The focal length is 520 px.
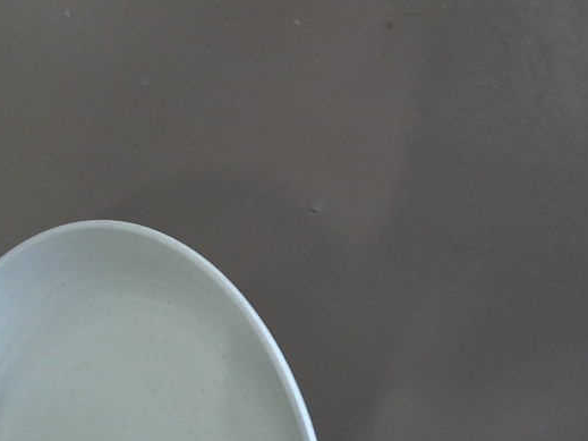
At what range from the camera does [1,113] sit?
13.78 inches

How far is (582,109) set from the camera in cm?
22.9

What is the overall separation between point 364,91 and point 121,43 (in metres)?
0.16

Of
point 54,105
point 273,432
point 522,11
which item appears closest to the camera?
point 273,432

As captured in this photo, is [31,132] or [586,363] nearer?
[586,363]

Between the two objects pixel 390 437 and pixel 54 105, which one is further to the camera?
pixel 54 105

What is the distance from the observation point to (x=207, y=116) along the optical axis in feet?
0.96

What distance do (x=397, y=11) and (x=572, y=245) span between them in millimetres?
139

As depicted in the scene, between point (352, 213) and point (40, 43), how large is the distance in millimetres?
248

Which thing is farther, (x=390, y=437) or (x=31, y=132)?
(x=31, y=132)

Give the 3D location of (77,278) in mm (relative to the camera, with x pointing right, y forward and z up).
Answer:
(-91, 217, -24)

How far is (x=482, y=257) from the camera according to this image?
23.2 cm

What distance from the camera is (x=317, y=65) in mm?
275

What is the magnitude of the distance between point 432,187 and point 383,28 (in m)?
0.09

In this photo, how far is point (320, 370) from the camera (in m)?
0.24

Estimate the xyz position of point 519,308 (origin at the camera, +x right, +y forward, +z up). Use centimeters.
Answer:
(9.5, 22.3, -3.7)

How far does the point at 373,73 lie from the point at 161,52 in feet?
0.43

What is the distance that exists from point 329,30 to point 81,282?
17.6cm

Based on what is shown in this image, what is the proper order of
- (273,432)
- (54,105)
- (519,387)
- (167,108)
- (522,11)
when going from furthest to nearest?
1. (54,105)
2. (167,108)
3. (522,11)
4. (519,387)
5. (273,432)

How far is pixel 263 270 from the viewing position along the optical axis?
10.46 inches

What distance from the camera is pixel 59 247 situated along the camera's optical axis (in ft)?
0.70

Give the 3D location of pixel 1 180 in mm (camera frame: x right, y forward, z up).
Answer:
(-193, 340, 26)

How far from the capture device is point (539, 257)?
0.734 feet
